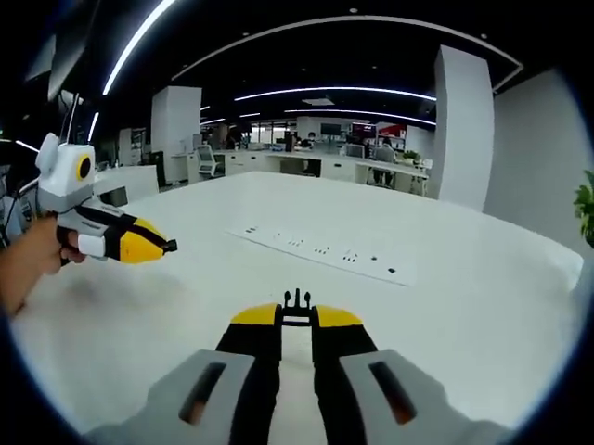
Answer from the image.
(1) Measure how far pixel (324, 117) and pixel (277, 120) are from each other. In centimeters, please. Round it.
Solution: 119 centimetres
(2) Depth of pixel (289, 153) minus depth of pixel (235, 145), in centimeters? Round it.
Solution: -114 centimetres
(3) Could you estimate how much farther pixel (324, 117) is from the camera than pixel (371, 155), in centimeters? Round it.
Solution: 119 centimetres
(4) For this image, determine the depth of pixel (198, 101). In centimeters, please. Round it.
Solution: 375 centimetres
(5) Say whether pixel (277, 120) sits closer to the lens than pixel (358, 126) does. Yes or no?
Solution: No
